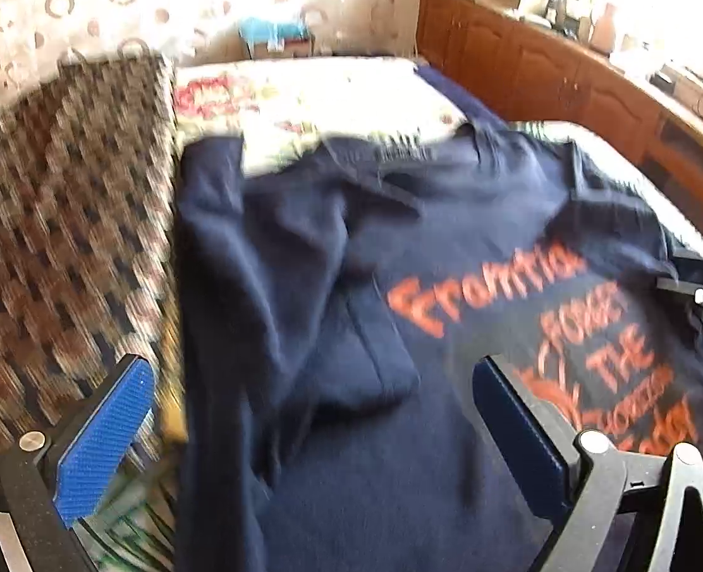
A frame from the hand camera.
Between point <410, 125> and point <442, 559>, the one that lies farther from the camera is point <410, 125>.
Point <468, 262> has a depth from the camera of 25.2 cm.
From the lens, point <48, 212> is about 15.4 cm away.
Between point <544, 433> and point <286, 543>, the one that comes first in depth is point <544, 433>.
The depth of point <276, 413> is 15.8 cm.
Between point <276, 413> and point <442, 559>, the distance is 9.9 cm.
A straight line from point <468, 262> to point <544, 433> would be 18.4 cm long.
